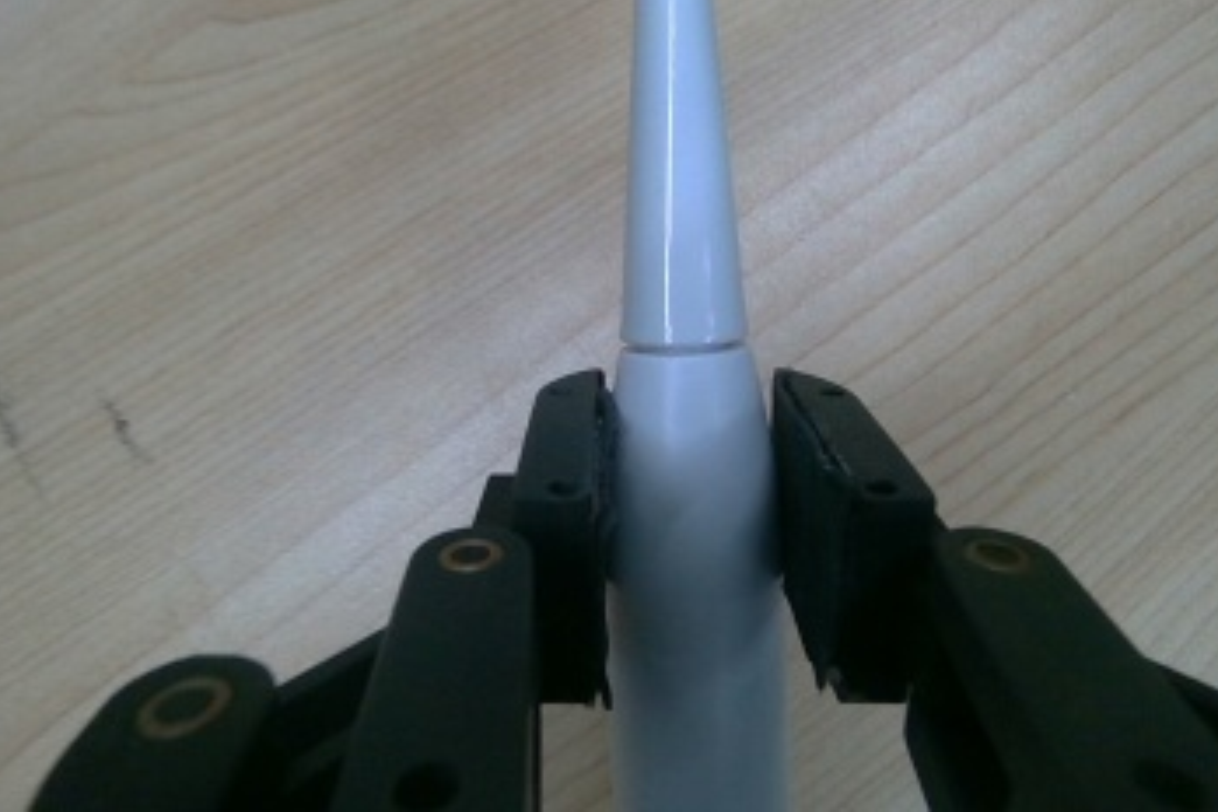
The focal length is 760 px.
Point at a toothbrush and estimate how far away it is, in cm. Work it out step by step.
Pixel: (691, 600)
Endpoints: (614, 395), (757, 390)
Span in pixels = √((757 - 614)² + (395 - 390)²) = 143 px
Real span ≈ 1.7 cm
Depth = focal length · real span / span in pixels = 760 · 1.7 / 143 = 9.0 cm
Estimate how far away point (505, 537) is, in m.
0.07
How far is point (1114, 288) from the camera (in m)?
0.15
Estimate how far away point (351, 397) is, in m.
0.15
